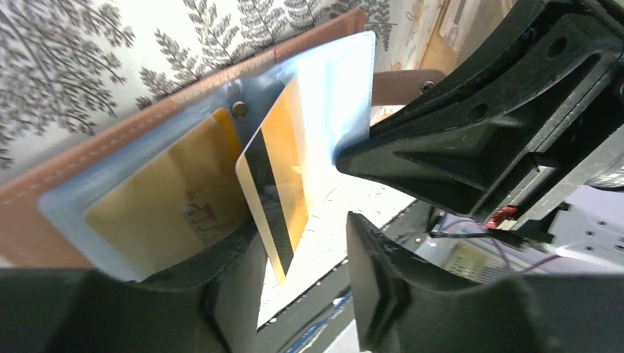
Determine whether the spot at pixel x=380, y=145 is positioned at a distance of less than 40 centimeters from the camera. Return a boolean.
true
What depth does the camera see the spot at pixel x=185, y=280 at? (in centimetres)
6.9 centimeters
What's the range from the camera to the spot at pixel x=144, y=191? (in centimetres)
9.5 centimeters
